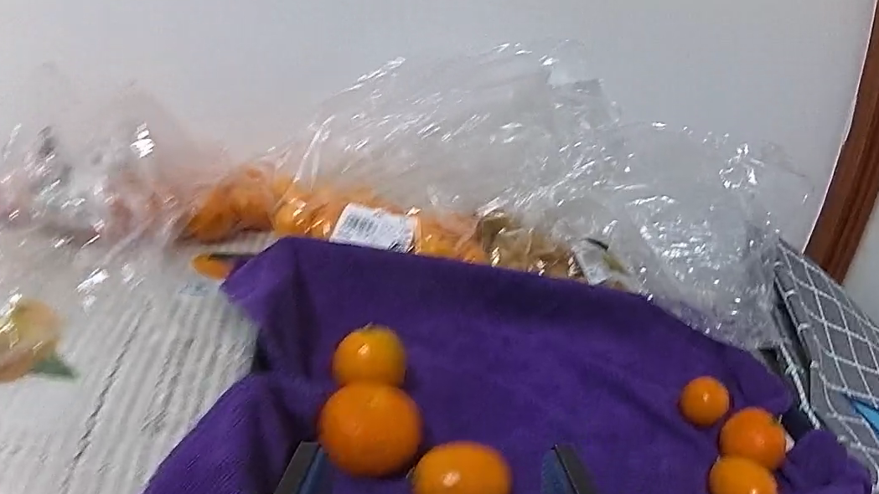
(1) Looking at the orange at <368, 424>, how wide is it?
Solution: around 41 mm
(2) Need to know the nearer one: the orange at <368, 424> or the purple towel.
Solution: the orange
